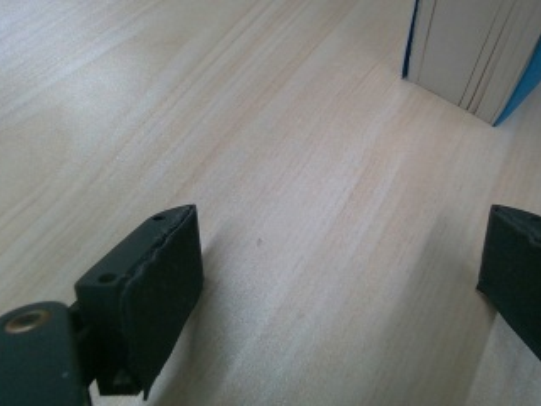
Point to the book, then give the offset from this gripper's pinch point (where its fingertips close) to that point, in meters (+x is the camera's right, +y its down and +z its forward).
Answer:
[474, 51], offset (0.045, -0.056, 0.002)

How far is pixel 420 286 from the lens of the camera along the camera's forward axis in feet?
0.328

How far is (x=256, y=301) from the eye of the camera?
102mm

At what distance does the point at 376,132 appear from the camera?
0.417 ft

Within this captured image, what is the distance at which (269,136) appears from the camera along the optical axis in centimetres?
12.9

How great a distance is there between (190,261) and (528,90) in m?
0.128

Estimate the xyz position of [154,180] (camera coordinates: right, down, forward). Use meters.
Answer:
(-0.037, -0.007, 0.124)

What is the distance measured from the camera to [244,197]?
0.387 ft

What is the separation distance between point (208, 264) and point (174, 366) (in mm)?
28

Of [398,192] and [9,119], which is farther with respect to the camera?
[9,119]

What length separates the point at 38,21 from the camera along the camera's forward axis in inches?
6.59

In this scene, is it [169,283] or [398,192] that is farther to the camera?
[398,192]

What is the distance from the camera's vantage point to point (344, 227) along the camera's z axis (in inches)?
4.35

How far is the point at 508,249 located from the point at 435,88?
80 millimetres

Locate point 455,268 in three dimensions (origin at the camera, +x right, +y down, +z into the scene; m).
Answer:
(0.054, 0.019, 0.102)

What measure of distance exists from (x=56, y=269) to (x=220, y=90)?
0.266ft

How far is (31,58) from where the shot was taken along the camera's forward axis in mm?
156
